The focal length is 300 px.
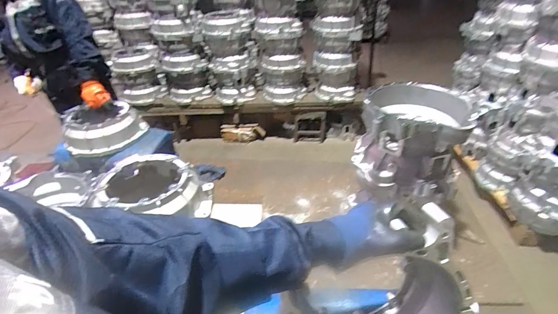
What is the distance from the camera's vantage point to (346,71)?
6.795ft

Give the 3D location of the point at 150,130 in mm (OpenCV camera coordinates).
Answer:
(-596, -121, 1397)

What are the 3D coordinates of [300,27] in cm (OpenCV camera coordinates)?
(14.0, -83.3, 194.0)

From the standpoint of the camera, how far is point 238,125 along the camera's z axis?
248.9 centimetres

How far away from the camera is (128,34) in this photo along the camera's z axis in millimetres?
2365

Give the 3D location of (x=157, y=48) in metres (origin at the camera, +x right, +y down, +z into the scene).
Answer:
(-0.928, -0.832, 2.314)

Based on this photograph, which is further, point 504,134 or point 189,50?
point 189,50

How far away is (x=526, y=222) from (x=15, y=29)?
249.3cm

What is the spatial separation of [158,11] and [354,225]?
7.200 ft

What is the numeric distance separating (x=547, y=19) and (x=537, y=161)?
583 mm

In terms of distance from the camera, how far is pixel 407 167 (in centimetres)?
91.6

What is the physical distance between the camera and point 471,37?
1.760 metres

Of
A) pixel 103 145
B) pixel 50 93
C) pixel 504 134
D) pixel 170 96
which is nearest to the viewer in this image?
pixel 103 145

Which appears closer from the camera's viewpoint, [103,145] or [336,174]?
[103,145]

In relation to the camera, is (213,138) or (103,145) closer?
(103,145)

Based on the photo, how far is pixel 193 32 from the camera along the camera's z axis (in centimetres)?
213.8

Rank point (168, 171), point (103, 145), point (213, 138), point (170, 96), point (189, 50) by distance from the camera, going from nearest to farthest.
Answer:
point (168, 171) → point (103, 145) → point (189, 50) → point (170, 96) → point (213, 138)

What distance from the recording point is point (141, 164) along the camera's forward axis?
98.5cm

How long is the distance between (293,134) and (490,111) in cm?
144.1

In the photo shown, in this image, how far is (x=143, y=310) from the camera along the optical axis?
24.4 cm

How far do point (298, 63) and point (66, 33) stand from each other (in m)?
1.352

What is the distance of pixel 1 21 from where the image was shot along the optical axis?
1302 mm

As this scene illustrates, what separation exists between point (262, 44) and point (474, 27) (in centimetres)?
131.7
